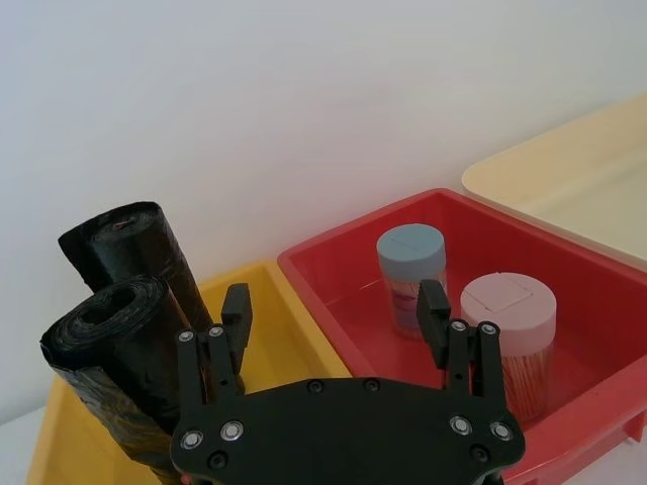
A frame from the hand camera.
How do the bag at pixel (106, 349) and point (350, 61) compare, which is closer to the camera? The bag at pixel (106, 349).
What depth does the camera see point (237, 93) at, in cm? About 32.3 cm.
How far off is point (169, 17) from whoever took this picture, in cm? About 28.2 cm.
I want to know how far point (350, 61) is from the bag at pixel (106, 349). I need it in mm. About 311 mm.
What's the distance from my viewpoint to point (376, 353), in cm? About 31.5 cm.
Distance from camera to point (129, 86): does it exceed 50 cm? No.
